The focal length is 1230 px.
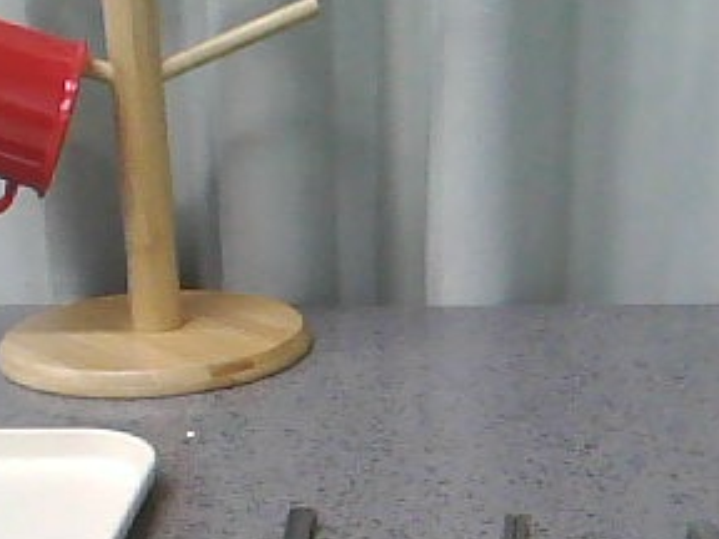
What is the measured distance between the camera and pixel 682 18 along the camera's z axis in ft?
2.104

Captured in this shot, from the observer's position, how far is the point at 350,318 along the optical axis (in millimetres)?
657

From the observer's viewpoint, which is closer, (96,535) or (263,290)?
(96,535)

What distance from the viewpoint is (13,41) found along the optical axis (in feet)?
1.756

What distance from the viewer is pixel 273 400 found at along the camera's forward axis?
53.1 centimetres

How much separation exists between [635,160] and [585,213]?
38 millimetres

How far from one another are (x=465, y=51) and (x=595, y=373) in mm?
187

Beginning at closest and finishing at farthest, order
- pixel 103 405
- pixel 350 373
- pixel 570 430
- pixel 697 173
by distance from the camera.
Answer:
pixel 570 430 < pixel 103 405 < pixel 350 373 < pixel 697 173

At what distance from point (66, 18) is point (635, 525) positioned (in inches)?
16.53

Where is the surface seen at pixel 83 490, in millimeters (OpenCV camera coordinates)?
(-99, 79, 437)

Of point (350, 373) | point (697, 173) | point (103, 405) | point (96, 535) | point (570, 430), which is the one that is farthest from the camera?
point (697, 173)

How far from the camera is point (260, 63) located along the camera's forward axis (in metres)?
0.657

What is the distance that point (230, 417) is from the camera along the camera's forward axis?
0.512m

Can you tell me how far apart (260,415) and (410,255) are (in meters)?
0.200

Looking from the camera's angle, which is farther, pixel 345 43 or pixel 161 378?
pixel 345 43

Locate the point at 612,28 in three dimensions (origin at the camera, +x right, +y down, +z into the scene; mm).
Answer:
(131, -124, 650)

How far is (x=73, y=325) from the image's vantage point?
0.610m

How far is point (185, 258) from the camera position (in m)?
0.694

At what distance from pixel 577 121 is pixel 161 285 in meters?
0.240

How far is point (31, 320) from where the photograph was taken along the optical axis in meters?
0.624

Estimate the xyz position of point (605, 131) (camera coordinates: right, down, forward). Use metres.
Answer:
(0.131, -0.073, 0.663)

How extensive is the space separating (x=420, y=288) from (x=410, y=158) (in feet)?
0.238
